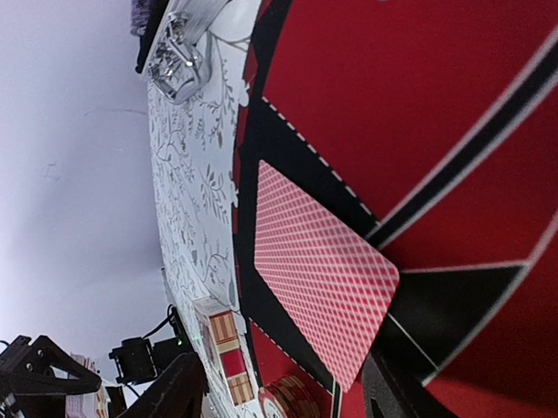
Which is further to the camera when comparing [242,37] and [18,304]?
[18,304]

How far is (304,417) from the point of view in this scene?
0.129m

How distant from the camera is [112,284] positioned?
65.2 cm

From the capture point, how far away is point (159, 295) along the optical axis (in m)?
0.735

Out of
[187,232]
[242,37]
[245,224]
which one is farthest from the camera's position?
[187,232]

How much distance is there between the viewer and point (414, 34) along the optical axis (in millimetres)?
61

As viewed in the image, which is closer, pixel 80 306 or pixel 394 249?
pixel 394 249

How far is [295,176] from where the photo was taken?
119 millimetres

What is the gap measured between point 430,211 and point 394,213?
0.039ft

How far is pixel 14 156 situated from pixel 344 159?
0.626 metres

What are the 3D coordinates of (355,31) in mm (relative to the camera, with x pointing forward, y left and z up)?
(77, -22, 50)

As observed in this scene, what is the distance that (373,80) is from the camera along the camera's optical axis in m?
0.076

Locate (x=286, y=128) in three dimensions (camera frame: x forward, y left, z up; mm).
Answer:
(118, -3, 31)

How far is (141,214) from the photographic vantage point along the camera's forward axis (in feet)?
2.048

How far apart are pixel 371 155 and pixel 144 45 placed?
21.2 centimetres

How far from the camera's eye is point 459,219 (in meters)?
0.062

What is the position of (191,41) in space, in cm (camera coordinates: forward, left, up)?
(20.3, 6.5, 12.4)

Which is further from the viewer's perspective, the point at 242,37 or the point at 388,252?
the point at 242,37

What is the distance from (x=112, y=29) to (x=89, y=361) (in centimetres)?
52.2

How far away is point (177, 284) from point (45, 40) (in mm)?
496

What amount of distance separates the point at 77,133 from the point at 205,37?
441 mm

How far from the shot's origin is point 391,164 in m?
0.078

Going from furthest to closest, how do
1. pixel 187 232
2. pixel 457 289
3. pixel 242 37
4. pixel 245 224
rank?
pixel 187 232, pixel 245 224, pixel 242 37, pixel 457 289
